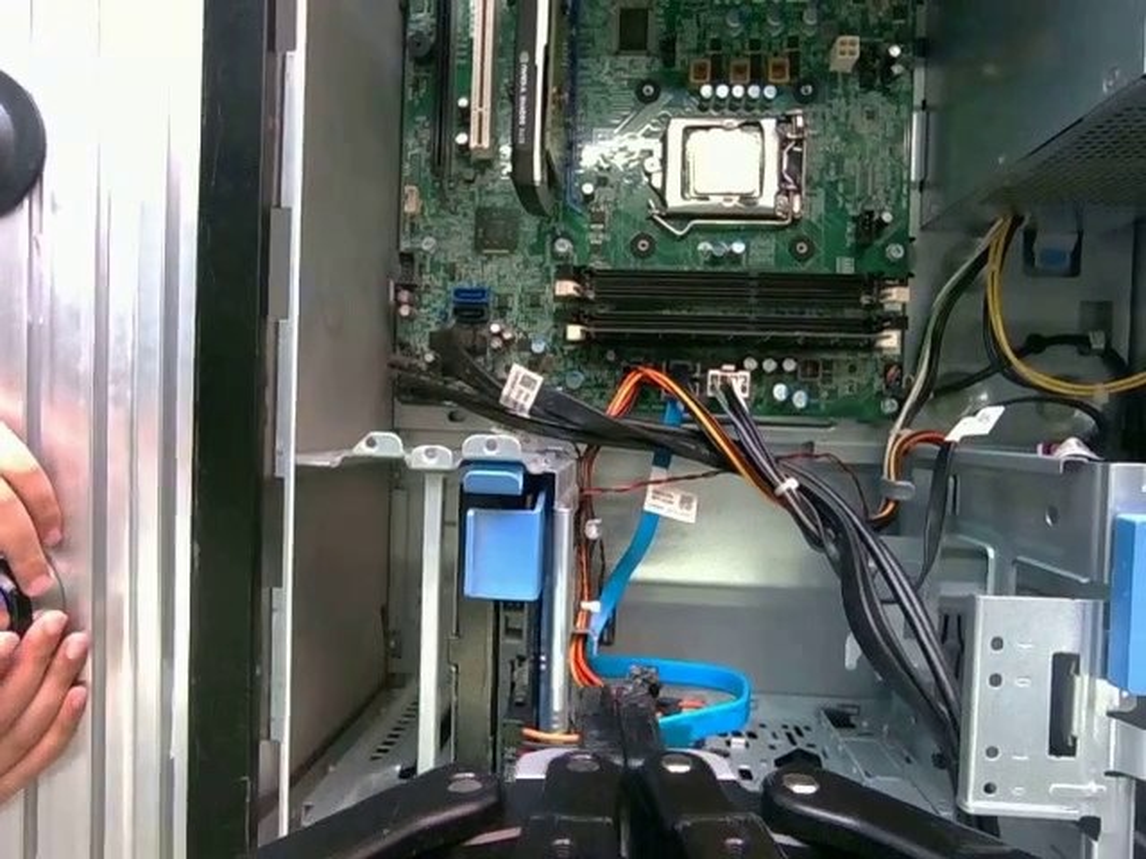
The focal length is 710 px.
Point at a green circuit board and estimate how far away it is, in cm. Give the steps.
Position in the image: (647, 63)
Edge pixels: (403, 190), (908, 211)
Span in pixels = sqrt((908 - 403)^2 + (211 - 190)^2) = 505 px
Actual span: about 24.1 cm
Distance = focal length * actual span / span in pixels = 710 * 24.1 / 505 = 33.9 cm
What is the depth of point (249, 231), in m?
0.194
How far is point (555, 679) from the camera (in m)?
0.217
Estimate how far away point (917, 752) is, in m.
0.310
